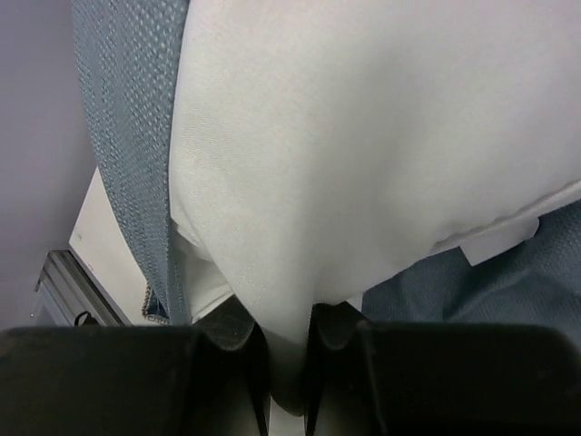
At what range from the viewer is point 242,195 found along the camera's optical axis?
0.282ft

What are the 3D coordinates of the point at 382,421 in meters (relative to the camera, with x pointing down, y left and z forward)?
(0.016, -0.008, 0.028)

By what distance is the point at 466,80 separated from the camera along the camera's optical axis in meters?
0.09

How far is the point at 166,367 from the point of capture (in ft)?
0.10

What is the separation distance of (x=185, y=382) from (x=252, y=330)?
0.04 m

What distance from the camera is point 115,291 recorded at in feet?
1.80

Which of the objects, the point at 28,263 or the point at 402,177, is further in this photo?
the point at 28,263

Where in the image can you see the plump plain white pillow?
[363,137]

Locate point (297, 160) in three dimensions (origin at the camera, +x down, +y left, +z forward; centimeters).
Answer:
(-1.3, -0.2, 8.3)

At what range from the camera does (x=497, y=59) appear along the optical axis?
0.286 ft

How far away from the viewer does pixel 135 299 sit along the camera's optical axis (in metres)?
0.52

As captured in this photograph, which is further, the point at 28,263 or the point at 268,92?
the point at 28,263

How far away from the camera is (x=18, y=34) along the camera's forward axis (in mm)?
508

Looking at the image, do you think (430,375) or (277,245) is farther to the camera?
(277,245)

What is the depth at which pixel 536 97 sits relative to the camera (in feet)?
0.29

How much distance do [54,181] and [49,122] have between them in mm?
107

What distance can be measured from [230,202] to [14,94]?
0.63m

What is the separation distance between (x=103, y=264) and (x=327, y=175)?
0.59 meters
